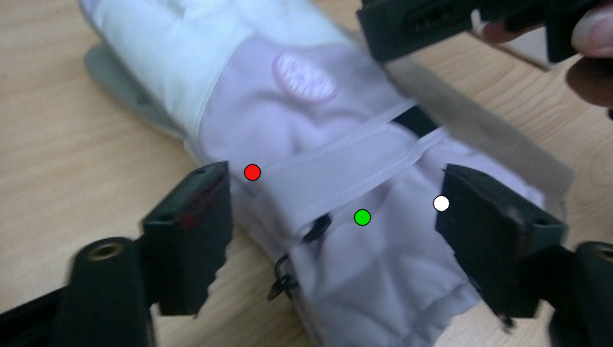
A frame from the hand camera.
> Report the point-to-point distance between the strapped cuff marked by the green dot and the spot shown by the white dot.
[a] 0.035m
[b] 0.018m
[a]
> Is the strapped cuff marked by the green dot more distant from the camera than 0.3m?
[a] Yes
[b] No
[b]
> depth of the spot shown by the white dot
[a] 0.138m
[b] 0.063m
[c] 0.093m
[c]
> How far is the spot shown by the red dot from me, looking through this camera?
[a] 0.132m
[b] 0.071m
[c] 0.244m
[a]
